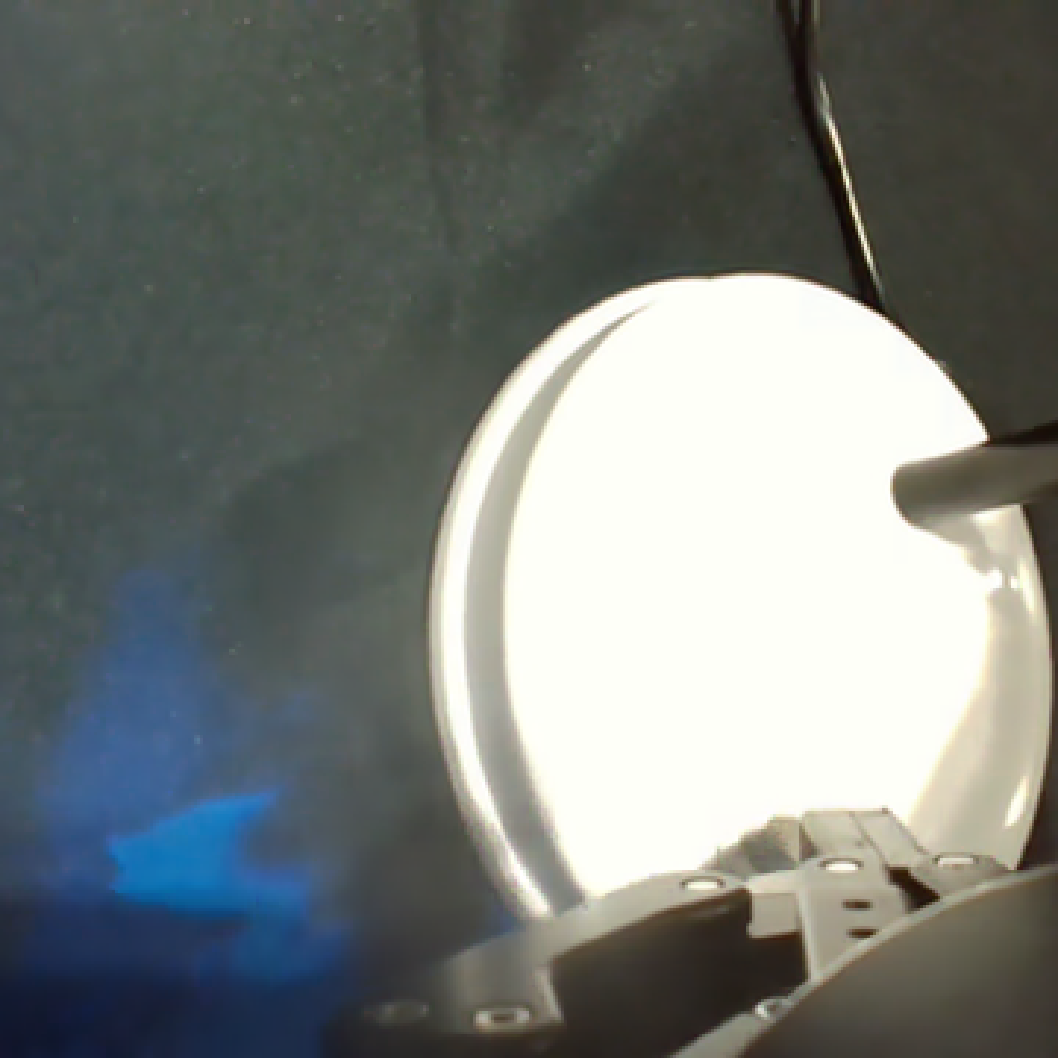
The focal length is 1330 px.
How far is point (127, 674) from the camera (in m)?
0.19
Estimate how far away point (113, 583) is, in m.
0.19
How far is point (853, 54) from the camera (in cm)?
31.3
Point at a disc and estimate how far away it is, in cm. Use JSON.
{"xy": [733, 656], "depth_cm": 23.0}
